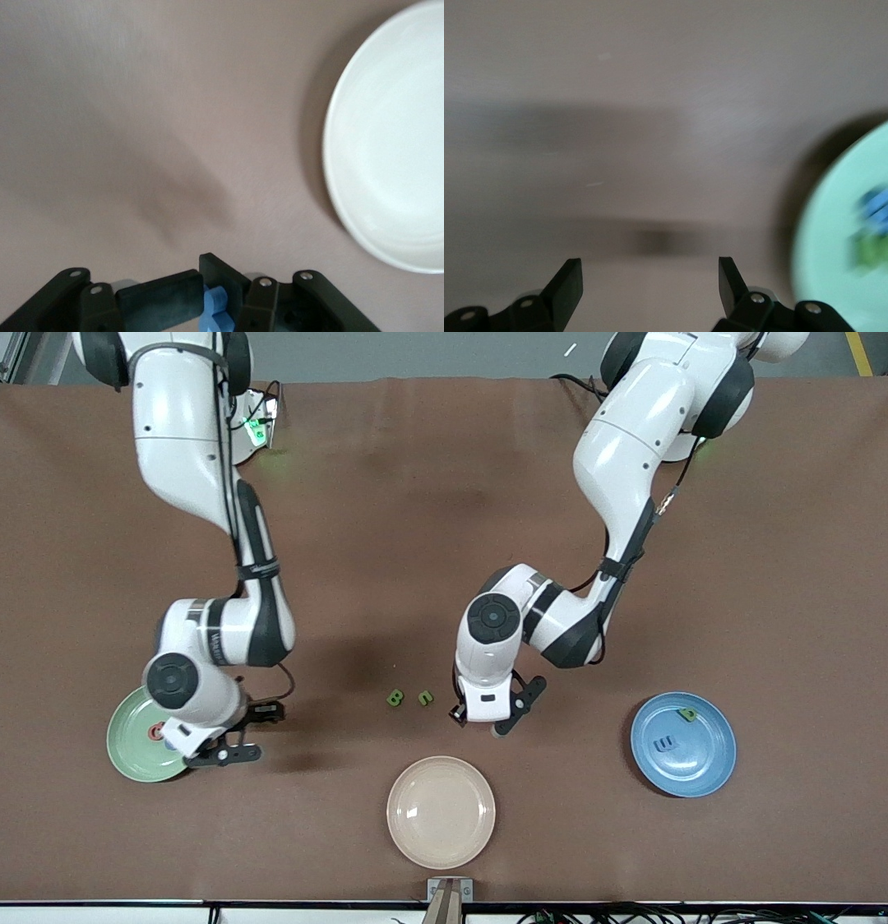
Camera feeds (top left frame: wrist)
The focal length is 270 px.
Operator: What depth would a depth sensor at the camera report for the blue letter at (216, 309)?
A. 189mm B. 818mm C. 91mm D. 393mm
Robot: C.
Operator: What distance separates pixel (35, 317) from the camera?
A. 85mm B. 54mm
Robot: A.
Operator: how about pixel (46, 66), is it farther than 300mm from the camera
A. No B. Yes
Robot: A.
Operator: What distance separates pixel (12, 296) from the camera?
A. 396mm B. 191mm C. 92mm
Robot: B.
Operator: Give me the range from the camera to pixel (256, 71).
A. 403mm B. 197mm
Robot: B.
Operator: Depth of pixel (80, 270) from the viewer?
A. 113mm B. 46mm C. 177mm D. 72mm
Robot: A.
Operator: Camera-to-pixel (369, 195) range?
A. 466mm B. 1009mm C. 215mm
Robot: C.
